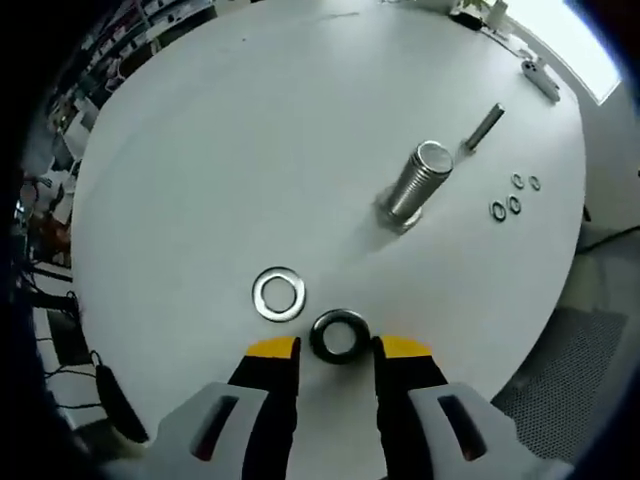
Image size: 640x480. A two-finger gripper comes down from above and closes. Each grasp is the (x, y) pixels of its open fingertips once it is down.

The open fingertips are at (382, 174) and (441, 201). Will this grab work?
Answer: Yes

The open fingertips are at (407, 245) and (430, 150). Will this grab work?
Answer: Yes

